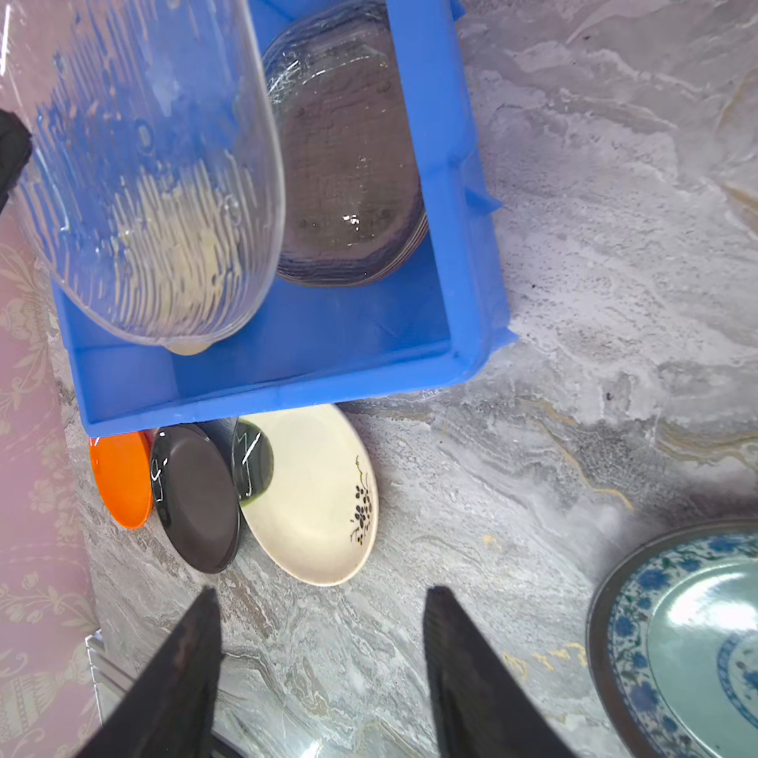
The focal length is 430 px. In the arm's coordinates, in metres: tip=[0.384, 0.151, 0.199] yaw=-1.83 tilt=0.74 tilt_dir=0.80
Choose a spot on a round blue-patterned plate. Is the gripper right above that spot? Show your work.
Round blue-patterned plate: at (757, 625)
Spot straight below the gripper: (528, 434)
Offset right in the picture ≈ 0.098 m
Offset up in the picture ≈ -0.065 m
Picture right, in the arm's axes = (cos(yaw), sin(yaw)) = (cos(-1.83), sin(-1.83)) = (-0.256, -0.967)
Picture up, in the arm's axes = (-sin(yaw), cos(yaw)) = (0.967, -0.256)
Move = offset right × picture right + offset up × picture up = 0.098 × (-0.256, -0.967) + (-0.065) × (0.967, -0.256) = (-0.088, -0.078) m
Goal = tip + move = (0.384, 0.151) + (-0.088, -0.078) = (0.296, 0.073) m
Length of the move = √((-0.088)² + (-0.078)²) = 0.118 m
Lined up (within 0.02 m)? 0.118 ≥ 0.02, so no
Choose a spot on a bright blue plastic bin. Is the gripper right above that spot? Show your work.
Bright blue plastic bin: at (407, 333)
Spot straight below the gripper: (528, 434)
Offset right in the picture ≈ -0.073 m
Offset up in the picture ≈ 0.051 m
Picture right, in the arm's axes = (cos(yaw), sin(yaw)) = (cos(-1.83), sin(-1.83)) = (-0.256, -0.967)
Picture up, in the arm's axes = (-sin(yaw), cos(yaw)) = (0.967, -0.256)
Move = offset right × picture right + offset up × picture up = -0.073 × (-0.256, -0.967) + 0.051 × (0.967, -0.256) = (0.068, 0.058) m
Goal = tip + move = (0.384, 0.151) + (0.068, 0.058) = (0.452, 0.209) m
Length of the move = √(0.068² + 0.058²) = 0.089 m
Lined up (within 0.02 m)? 0.089 ≥ 0.02, so no
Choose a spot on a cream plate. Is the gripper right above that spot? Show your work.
Cream plate: at (311, 519)
Spot straight below the gripper: (528, 434)
Offset right in the picture ≈ -0.160 m
Offset up in the picture ≈ -0.095 m
Picture right, in the arm's axes = (cos(yaw), sin(yaw)) = (cos(-1.83), sin(-1.83)) = (-0.256, -0.967)
Picture up, in the arm's axes = (-sin(yaw), cos(yaw)) = (0.967, -0.256)
Move = offset right × picture right + offset up × picture up = -0.160 × (-0.256, -0.967) + (-0.095) × (0.967, -0.256) = (-0.051, 0.179) m
Goal = tip + move = (0.384, 0.151) + (-0.051, 0.179) = (0.333, 0.330) m
Length of the move = √((-0.051)² + 0.179²) = 0.186 m
Lined up (within 0.02 m)? 0.186 ≥ 0.02, so no
